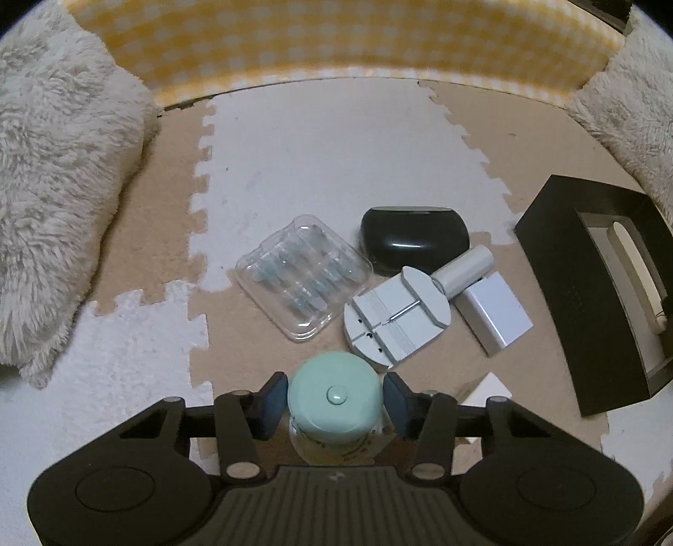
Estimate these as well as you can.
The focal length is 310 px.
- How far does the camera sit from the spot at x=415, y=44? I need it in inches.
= 11.9
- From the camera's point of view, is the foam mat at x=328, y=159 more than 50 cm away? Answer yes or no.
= no
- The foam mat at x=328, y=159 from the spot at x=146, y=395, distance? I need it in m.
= 0.250
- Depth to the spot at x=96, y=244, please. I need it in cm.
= 20.4
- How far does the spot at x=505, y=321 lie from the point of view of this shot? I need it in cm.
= 18.4
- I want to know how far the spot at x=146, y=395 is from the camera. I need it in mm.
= 179
